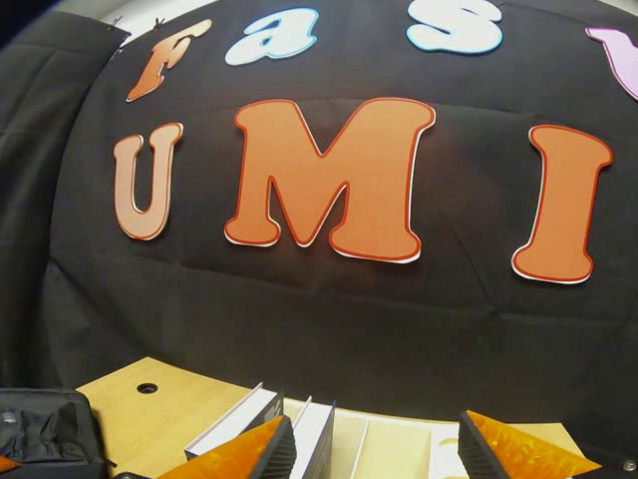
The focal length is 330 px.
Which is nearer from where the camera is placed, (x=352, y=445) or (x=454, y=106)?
(x=352, y=445)

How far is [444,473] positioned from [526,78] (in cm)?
64.0

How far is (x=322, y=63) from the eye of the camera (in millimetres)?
501

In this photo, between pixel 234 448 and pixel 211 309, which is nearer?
pixel 234 448

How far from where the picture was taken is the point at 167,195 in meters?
0.637

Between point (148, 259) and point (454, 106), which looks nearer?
point (454, 106)

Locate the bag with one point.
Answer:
(43, 441)

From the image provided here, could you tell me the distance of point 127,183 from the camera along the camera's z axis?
69.3cm

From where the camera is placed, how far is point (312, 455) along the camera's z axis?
194mm

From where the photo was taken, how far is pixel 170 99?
0.626 m

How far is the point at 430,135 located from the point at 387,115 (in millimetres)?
76

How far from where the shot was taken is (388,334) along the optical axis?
1.719 feet

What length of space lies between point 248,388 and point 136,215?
1.789ft

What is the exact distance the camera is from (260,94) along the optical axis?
54.1 centimetres

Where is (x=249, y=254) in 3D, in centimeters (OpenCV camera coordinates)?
(-13.0, 3.0, 58.8)

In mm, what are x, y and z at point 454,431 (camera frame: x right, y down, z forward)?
(143, 235, 266)

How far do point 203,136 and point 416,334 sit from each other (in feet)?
1.924

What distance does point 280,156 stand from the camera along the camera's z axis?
0.530m
